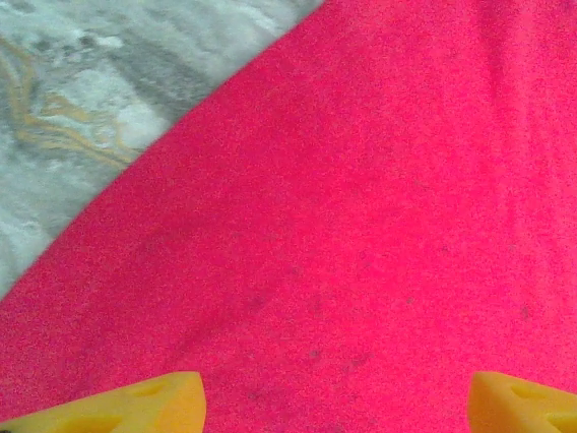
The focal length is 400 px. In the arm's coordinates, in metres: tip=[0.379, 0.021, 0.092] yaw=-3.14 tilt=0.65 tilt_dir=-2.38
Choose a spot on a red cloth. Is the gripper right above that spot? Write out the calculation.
Red cloth: pixel (402, 208)
Where the gripper would land: (247, 331)
Error right in the picture ≈ 0.075 m
Error up in the picture ≈ 0.051 m
Picture right, in the arm's axes = (cos(yaw), sin(yaw)) = (cos(-3.14), sin(-3.14)) = (-1.000, -0.002)
Picture up, in the arm's axes = (-sin(yaw), cos(yaw)) = (0.002, -1.000)
Move = error right × picture right + error up × picture up = 0.075 × (-1.000, -0.002) + 0.051 × (0.002, -1.000) = (-0.075, -0.051) m
Target = tip + move = (0.379, 0.021) + (-0.075, -0.051) = (0.304, -0.030) m
Length of the move = √((-0.075)² + (-0.051)²) = 0.091 m
Lined up (within 0.02 m)? 0.091 ≥ 0.02, so no
